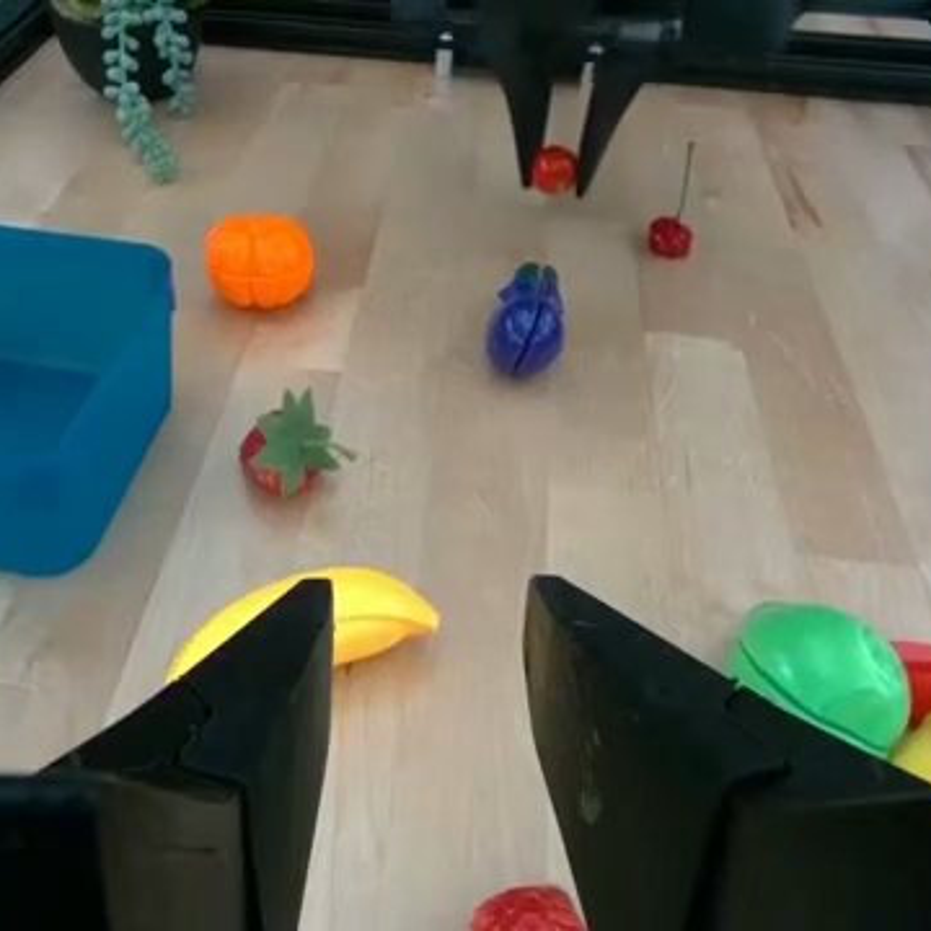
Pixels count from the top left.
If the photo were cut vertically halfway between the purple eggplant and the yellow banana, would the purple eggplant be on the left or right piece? Right
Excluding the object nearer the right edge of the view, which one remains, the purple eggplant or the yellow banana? The yellow banana
